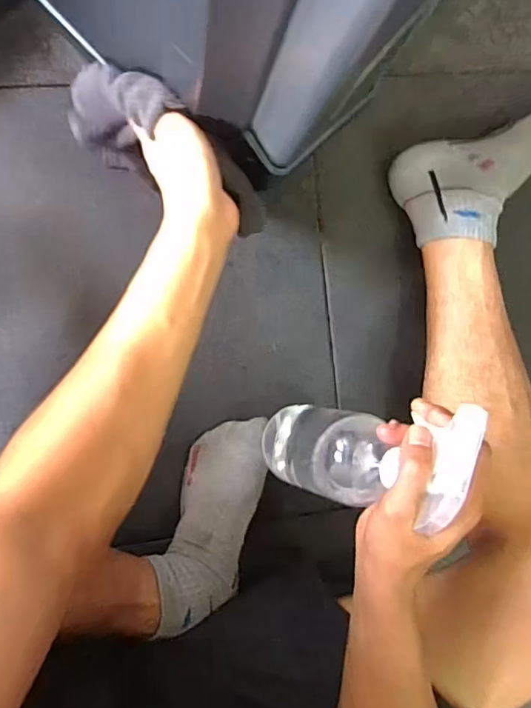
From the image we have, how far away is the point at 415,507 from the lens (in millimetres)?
346

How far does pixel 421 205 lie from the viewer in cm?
56.0

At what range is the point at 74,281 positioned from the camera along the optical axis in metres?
0.556

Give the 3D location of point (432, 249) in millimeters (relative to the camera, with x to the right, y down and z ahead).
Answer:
(178, -111, 557)

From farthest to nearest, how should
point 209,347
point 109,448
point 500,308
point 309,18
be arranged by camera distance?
1. point 209,347
2. point 500,308
3. point 109,448
4. point 309,18

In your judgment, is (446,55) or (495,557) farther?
(446,55)

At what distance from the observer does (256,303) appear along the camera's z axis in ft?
1.920

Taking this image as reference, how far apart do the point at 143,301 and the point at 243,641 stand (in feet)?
1.110

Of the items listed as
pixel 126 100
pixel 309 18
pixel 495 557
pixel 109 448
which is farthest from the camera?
pixel 495 557

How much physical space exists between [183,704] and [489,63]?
2.451 feet

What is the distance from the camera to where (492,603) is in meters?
0.469

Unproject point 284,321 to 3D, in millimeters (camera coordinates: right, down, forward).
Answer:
(22, -37, 591)

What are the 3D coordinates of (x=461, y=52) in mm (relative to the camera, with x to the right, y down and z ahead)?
(230, -355, 611)

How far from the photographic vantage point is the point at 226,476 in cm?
52.1

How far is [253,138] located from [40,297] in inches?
11.58

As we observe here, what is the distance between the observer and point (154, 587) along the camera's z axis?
46.8 centimetres

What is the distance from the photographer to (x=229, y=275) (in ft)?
1.888

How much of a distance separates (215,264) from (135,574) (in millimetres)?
275

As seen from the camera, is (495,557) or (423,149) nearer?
(495,557)

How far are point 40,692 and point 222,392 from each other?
1.014 ft

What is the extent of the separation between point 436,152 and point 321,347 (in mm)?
241

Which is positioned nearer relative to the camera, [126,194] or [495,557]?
[495,557]

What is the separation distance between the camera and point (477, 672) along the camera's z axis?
0.454 m
